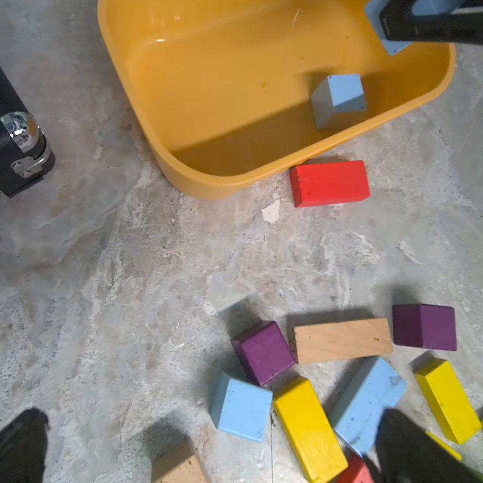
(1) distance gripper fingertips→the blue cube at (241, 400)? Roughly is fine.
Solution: The blue cube at (241, 400) is 13 cm away.
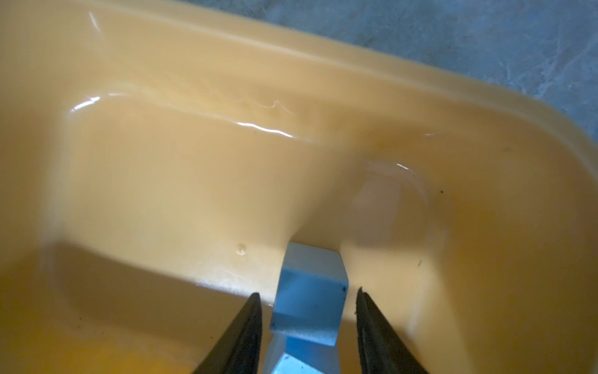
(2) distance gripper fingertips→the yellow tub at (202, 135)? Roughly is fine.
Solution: The yellow tub at (202, 135) is 10 cm away.
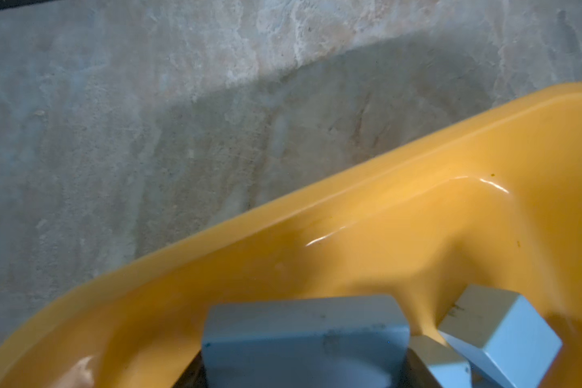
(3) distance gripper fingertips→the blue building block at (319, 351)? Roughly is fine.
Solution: The blue building block at (319, 351) is 2 cm away.
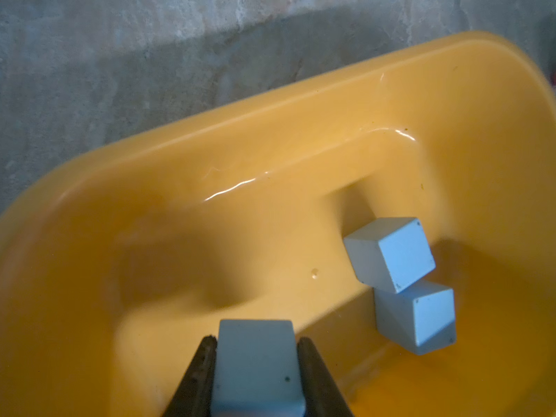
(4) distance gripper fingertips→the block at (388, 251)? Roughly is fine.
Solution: The block at (388, 251) is 9 cm away.
